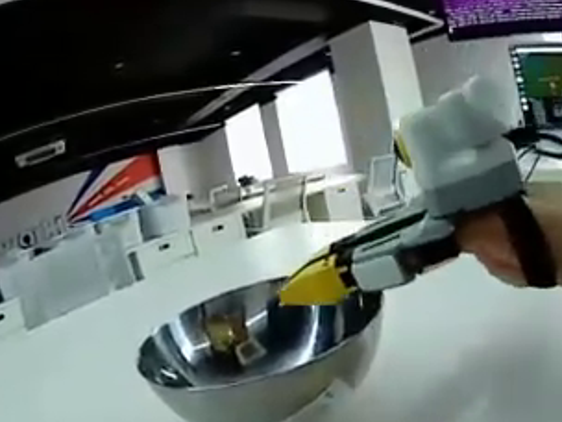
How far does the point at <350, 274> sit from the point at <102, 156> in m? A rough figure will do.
7.85 m
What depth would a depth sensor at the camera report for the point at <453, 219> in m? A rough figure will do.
0.22 m
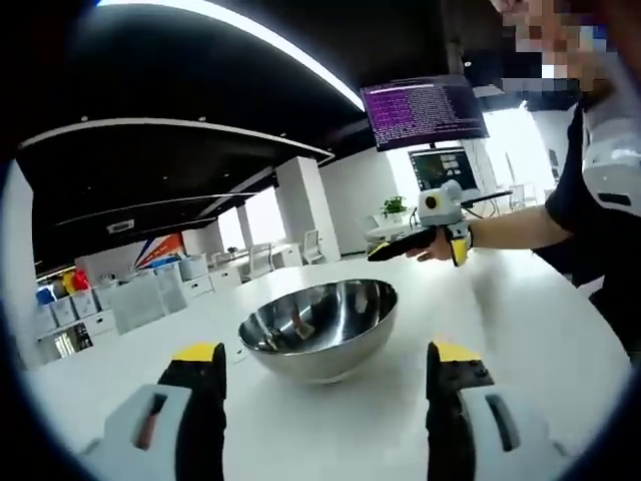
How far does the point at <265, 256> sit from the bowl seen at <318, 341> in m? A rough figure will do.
2.47 m
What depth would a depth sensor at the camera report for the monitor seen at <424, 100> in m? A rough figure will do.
0.75 m
